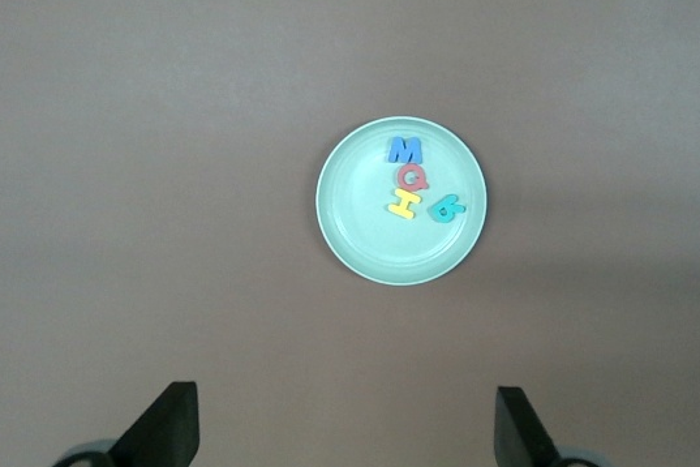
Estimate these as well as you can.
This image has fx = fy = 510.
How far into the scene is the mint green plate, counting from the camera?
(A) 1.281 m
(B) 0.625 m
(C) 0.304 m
B

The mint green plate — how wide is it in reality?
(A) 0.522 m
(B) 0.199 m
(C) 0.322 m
B

